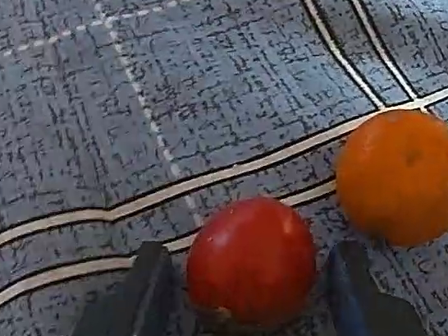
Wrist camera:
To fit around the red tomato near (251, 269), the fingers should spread 29 millimetres.
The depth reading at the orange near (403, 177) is 117 millimetres.
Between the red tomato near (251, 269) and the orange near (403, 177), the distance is 43 millimetres.
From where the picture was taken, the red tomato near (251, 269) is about 104 millimetres away.
